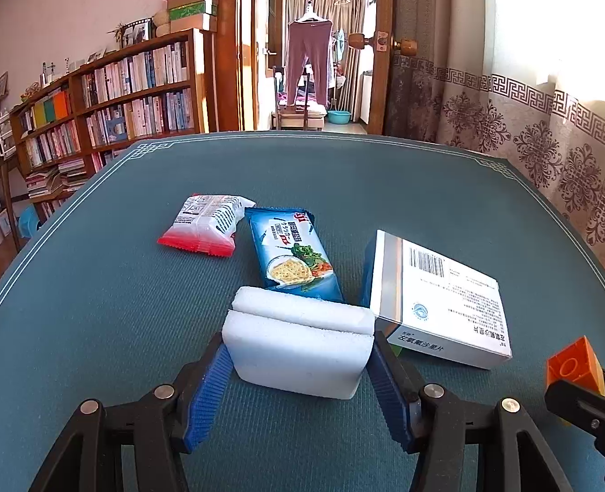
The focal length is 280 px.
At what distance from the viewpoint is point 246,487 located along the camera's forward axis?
88 millimetres

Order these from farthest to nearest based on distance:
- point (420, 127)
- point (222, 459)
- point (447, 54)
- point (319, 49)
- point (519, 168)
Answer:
point (319, 49) → point (420, 127) → point (447, 54) → point (519, 168) → point (222, 459)

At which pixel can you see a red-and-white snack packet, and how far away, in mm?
(205, 228), 199 mm

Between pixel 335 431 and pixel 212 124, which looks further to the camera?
pixel 212 124

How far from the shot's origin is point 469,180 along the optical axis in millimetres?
349

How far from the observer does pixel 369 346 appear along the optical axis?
0.099m

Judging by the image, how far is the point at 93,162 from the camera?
124.6cm

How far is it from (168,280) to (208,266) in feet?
0.109

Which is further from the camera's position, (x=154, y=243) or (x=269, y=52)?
(x=269, y=52)

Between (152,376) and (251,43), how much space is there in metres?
1.712

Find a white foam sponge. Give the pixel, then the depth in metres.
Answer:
(299, 353), 0.098 metres

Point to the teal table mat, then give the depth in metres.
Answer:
(98,308), 0.162 metres

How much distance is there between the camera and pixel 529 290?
0.605 feet

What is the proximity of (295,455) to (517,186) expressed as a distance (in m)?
0.499

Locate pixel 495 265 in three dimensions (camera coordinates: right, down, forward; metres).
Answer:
(0.177, 0.015, 0.210)

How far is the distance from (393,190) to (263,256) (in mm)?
192

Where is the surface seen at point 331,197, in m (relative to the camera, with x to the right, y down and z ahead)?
(0.030, -0.051, 0.283)

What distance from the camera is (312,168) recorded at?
0.336 meters

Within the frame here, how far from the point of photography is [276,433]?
111 mm

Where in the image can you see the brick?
(575, 362)

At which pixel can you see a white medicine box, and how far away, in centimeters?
[443, 304], 13.5 centimeters

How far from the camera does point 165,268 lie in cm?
19.8

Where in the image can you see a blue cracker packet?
(295, 255)
